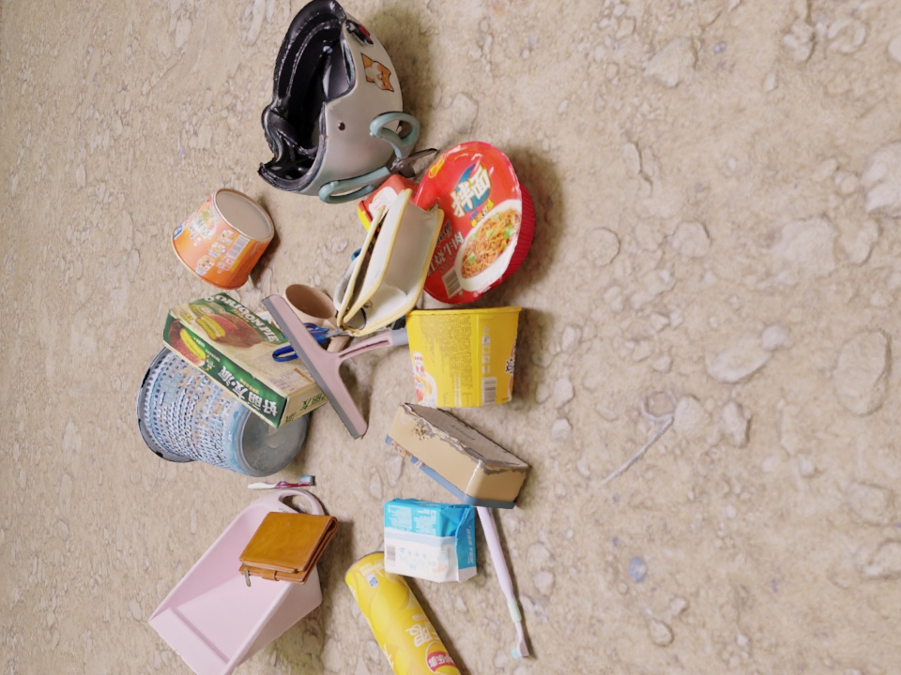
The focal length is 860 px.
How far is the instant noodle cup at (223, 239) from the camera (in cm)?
144.7
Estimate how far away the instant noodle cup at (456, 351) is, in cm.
98.3
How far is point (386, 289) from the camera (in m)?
1.14
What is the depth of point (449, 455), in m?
0.97
